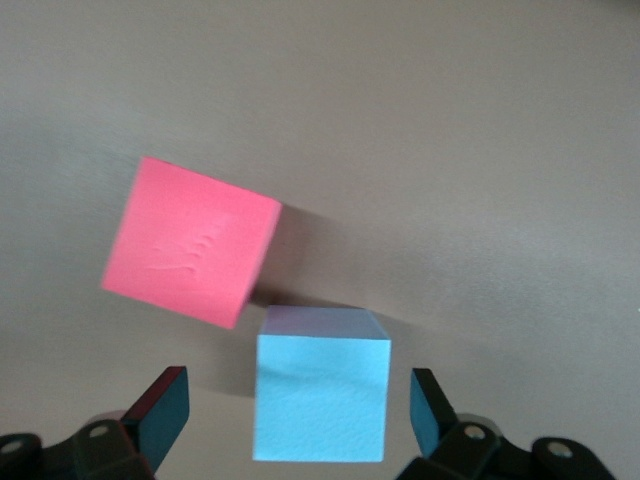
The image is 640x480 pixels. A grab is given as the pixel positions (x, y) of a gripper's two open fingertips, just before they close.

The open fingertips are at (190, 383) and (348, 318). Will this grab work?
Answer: No

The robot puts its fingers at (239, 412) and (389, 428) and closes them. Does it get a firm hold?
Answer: Yes

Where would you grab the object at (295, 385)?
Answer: [[241, 371], [395, 376]]

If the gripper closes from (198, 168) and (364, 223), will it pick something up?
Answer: No

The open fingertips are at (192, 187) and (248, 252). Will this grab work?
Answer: No

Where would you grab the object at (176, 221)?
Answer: [[117, 226], [288, 269]]

